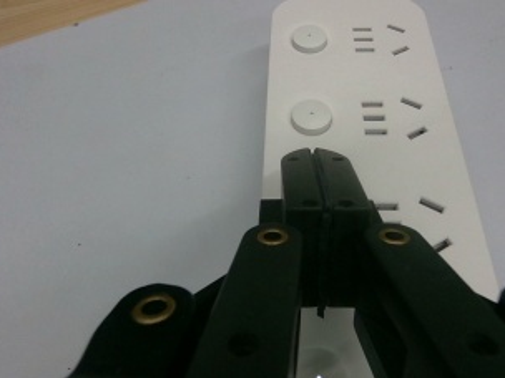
Prompt: How far off is the power strip at (359, 101) from whoever took this picture? [inches] Format: JSON
Response: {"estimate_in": 5.5}

Prompt: Can you tell whether the small round white button at (309, 115) is broader than 1 inch? Format: JSON
Response: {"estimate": false}

Prompt: Measure how far the small round white button at (309, 115) and the power strip at (359, 101) are from each other. [inches] Format: JSON
Response: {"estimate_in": 0.8}

